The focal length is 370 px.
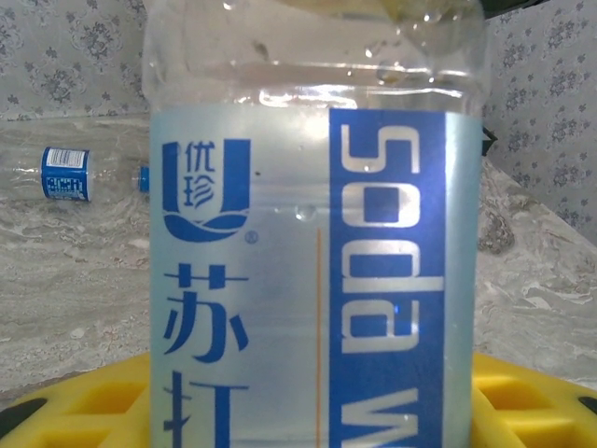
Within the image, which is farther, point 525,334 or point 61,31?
point 61,31

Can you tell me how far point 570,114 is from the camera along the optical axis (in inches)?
26.54

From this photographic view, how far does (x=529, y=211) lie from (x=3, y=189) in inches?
30.43

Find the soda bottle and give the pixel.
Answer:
(312, 260)

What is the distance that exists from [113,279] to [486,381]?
372 millimetres

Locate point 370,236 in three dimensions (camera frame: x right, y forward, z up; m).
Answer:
(0.009, 0.050, -0.002)

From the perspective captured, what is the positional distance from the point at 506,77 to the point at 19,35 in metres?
0.84

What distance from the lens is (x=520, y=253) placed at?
0.55 m

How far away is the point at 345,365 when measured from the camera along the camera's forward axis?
0.05 meters

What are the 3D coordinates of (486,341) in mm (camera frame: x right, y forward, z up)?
(212, 420, -135)

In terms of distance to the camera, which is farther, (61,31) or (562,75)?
(562,75)

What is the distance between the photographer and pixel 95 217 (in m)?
0.41

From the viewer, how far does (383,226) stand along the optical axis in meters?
0.05

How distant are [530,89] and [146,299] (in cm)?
78.7

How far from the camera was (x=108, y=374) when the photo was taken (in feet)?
0.24

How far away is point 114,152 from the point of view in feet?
1.62

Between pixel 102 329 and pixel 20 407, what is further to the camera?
pixel 102 329

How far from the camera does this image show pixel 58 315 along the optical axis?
327 mm
